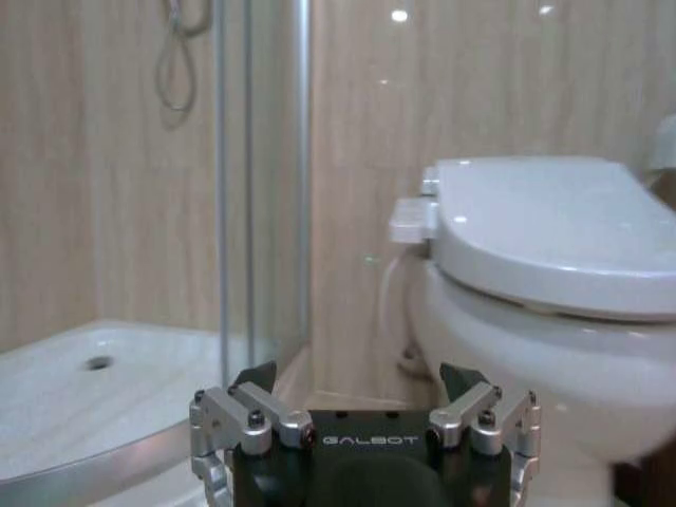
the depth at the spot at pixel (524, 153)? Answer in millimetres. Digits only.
973
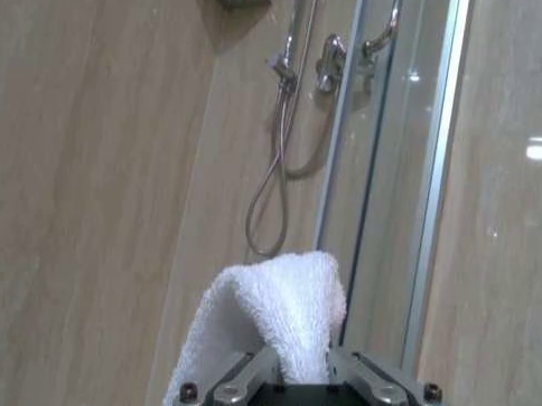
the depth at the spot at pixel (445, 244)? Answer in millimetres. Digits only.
820
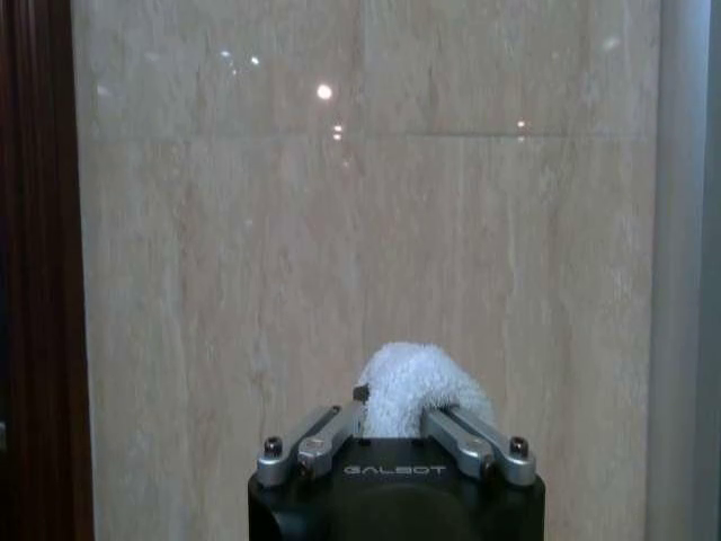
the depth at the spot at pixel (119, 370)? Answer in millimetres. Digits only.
311
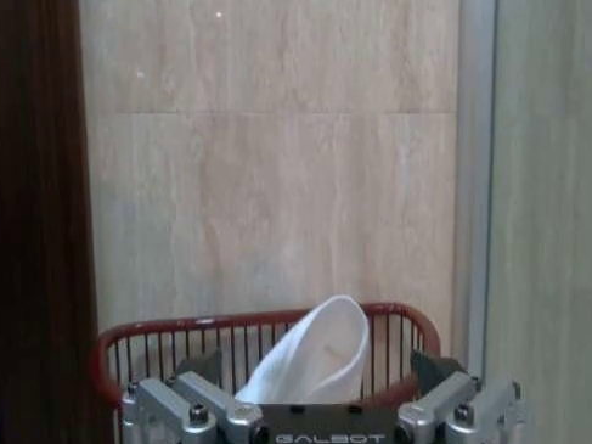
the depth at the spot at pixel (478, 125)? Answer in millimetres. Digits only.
495
